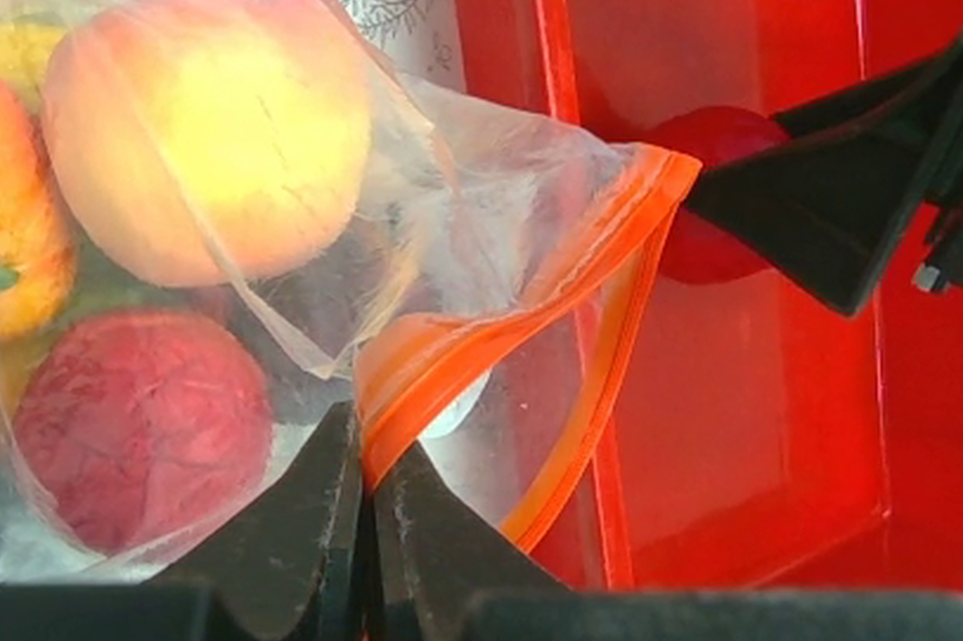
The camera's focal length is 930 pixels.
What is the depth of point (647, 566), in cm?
45.5
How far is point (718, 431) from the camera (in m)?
0.470
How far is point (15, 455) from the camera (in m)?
0.226
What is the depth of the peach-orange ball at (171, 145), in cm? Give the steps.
Real size ≈ 7.7 cm
Edge pixels: (46, 145), (372, 145)
Apparent size = 372 - 46 = 326 px
Depth = focal length * real size / apparent size = 930 * 7.7 / 326 = 22.0 cm
